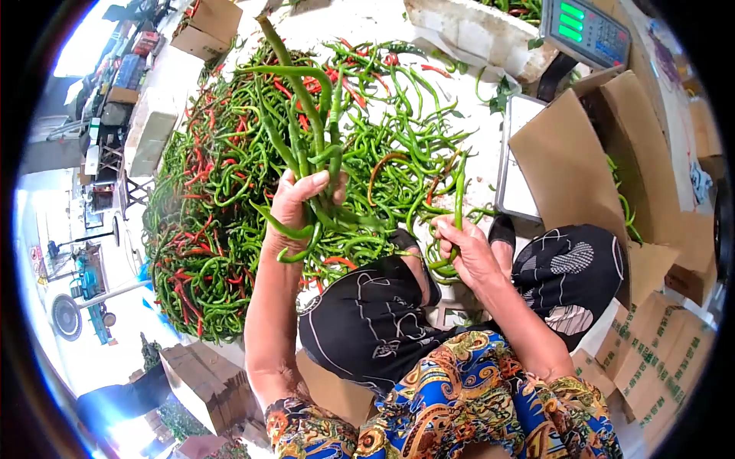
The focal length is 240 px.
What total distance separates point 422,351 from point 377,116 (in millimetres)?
622

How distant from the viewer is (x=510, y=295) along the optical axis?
294mm

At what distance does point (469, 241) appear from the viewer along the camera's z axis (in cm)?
31.4

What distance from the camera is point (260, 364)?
26.4 cm

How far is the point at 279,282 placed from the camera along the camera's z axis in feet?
0.94

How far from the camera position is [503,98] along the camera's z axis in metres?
0.47

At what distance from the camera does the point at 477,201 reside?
0.61 meters

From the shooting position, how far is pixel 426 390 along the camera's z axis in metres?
0.25

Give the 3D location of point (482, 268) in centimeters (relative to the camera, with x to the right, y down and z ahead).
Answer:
(15.3, 5.2, 30.7)

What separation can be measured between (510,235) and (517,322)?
1.087ft

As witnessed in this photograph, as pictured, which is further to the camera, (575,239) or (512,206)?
(512,206)

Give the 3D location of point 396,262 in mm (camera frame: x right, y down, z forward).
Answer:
(49, 69, 522)

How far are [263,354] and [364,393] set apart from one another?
1.297ft

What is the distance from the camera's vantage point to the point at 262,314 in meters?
0.27

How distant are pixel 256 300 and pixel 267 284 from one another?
0.100 ft

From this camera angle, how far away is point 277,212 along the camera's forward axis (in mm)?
271

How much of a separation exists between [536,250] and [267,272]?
466mm

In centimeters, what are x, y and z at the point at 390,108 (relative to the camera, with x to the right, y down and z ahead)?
(4.6, -36.4, 62.2)

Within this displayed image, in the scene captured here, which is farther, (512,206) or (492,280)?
(512,206)

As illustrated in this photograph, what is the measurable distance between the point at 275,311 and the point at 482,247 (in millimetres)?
299
